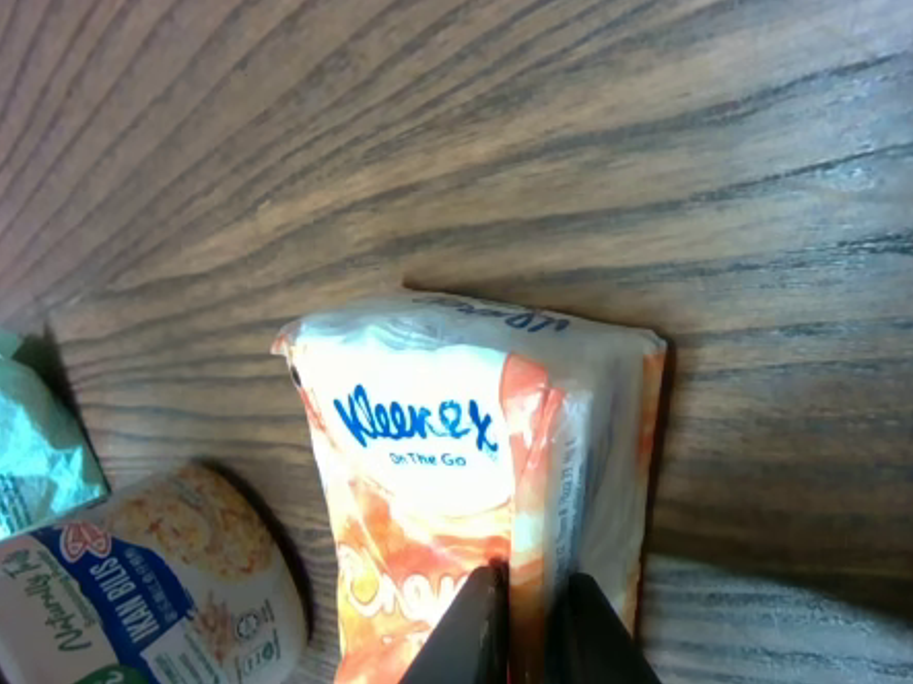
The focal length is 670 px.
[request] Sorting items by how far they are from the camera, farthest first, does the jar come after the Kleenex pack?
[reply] no
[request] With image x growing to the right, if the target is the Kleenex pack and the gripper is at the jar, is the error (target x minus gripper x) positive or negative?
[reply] positive
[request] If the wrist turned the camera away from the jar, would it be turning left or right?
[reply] right
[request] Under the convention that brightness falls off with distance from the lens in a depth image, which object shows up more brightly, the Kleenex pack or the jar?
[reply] the Kleenex pack
